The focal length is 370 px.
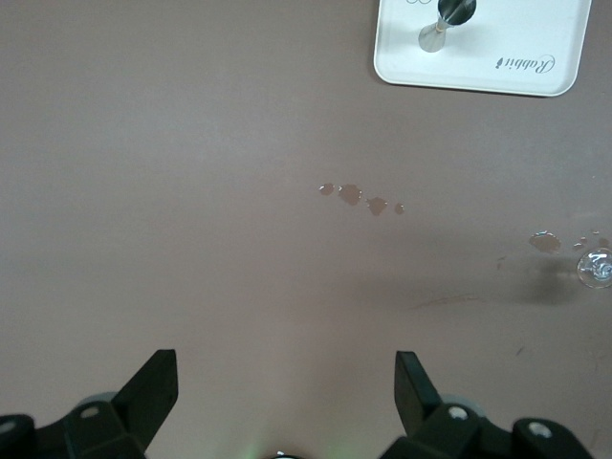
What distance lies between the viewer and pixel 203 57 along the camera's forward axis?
1.923ft

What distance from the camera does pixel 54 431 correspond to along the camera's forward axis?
0.10m

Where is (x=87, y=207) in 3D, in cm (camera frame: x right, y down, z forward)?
(-38.1, -4.6, 63.3)

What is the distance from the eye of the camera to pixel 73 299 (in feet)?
2.17

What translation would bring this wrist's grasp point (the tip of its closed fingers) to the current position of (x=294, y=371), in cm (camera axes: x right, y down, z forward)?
(-1.7, 18.4, 49.8)

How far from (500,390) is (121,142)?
780mm

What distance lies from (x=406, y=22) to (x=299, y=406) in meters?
0.67

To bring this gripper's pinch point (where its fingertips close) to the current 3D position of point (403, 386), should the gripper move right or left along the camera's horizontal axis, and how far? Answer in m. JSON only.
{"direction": "right", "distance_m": 0.045}

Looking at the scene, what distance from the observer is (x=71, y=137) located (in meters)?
0.62

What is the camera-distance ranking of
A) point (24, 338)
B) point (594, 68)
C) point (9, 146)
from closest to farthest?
point (594, 68) → point (9, 146) → point (24, 338)

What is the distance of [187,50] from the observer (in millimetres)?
585

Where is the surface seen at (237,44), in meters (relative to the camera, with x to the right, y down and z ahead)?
(-0.113, -0.298, 0.581)

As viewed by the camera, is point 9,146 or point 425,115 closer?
point 425,115

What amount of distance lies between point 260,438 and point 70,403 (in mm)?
365

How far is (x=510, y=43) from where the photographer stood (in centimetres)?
56.1

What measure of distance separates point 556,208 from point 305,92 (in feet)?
1.47

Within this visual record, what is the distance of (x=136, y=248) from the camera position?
25.22 inches

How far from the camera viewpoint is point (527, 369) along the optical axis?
641 millimetres

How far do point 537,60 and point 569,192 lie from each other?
0.698 ft

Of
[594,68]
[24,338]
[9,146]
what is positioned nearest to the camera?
[594,68]

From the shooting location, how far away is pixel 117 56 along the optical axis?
1.943ft

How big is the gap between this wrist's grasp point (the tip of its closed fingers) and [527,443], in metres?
0.10

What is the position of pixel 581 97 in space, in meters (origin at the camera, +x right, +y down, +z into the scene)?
(0.423, -0.212, 0.569)

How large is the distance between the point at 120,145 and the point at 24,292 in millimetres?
325

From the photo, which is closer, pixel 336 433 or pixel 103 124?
pixel 103 124

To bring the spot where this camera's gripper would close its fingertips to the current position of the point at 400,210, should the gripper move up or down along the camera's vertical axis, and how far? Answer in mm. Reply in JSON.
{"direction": "up", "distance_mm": 100}
